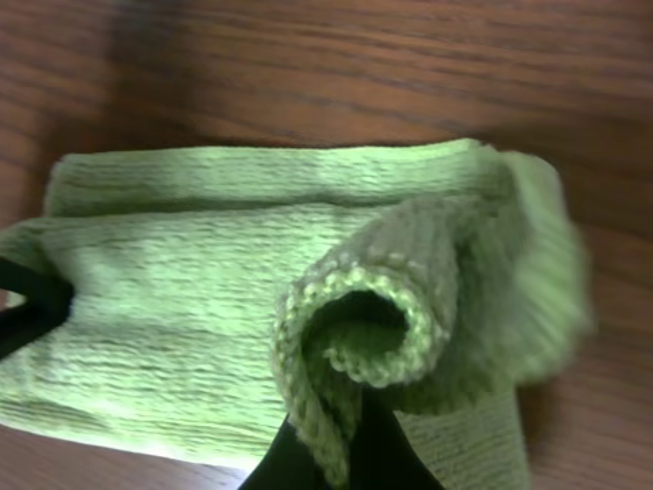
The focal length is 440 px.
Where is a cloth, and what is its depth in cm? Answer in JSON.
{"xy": [359, 211], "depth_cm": 15.9}
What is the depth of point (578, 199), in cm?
14.5
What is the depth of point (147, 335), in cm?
17.5
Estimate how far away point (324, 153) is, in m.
0.167
